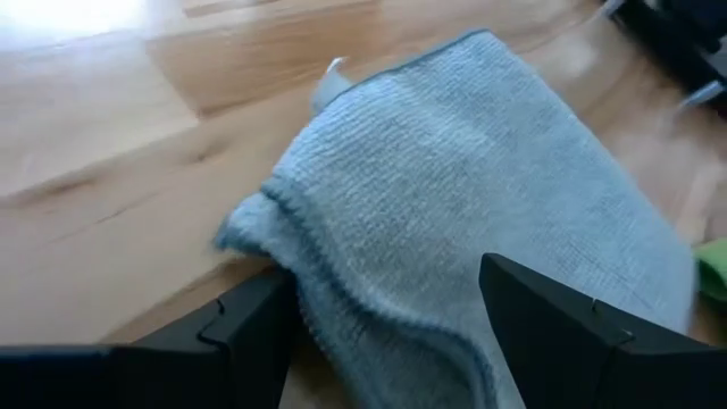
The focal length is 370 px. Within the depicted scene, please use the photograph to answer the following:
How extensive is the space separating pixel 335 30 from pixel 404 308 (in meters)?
0.126

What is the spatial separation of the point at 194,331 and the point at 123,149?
2.87 inches

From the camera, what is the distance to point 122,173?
0.104 meters

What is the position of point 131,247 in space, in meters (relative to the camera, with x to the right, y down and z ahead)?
(-0.062, 0.010, 0.097)

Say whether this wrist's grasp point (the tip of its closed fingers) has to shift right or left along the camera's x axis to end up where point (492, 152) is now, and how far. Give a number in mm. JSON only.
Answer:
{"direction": "right", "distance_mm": 38}

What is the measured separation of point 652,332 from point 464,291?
0.185 ft

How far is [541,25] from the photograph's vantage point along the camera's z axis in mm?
246

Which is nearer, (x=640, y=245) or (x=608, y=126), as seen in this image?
(x=640, y=245)

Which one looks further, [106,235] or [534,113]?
[534,113]

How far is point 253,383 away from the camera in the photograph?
69 mm

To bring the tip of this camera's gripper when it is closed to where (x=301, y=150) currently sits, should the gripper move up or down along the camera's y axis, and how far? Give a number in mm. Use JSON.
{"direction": "up", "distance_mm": 35}

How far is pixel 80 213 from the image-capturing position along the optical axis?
9.6 centimetres

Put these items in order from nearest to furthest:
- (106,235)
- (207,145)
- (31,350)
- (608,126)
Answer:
(31,350) < (106,235) < (207,145) < (608,126)

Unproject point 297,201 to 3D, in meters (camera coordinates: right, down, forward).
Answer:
(-0.018, -0.002, 0.098)

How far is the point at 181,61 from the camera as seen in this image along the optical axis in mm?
127

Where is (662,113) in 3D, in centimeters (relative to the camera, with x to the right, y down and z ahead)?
(21.3, -6.8, 26.1)

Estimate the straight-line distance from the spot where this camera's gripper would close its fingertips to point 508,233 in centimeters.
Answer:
4.6

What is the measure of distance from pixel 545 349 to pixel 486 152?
3.14 inches

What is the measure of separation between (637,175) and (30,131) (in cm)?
27.1

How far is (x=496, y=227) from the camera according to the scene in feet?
0.422

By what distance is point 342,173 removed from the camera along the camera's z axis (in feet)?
0.350

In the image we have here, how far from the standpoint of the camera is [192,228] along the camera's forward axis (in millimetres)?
105

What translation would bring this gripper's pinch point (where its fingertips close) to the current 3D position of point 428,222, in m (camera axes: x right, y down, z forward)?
(0.009, -0.015, 0.006)

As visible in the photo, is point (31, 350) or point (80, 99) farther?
point (80, 99)

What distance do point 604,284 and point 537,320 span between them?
0.085m

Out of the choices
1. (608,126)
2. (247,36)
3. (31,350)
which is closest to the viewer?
(31,350)

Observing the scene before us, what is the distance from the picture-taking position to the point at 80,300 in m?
0.088
